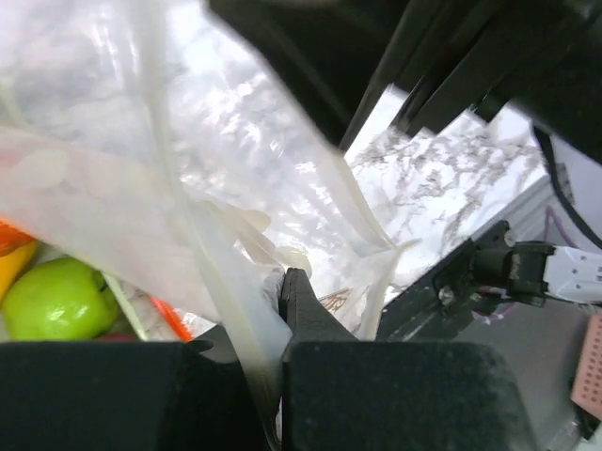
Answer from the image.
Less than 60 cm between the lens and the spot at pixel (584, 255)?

Yes.

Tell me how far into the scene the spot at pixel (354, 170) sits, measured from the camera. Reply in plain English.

The z-distance from the camera to the spot at pixel (354, 170) is 48.8 cm.

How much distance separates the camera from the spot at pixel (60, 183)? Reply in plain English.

The distance from the camera to the spot at pixel (60, 183) is 31.2 cm.

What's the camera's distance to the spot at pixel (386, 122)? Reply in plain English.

The distance from the camera to the spot at pixel (386, 122) is 51.0 cm.

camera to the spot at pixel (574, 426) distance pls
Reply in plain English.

The depth of the spot at pixel (574, 426) is 78.5 cm.

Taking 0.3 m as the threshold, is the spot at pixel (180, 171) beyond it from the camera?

Yes.

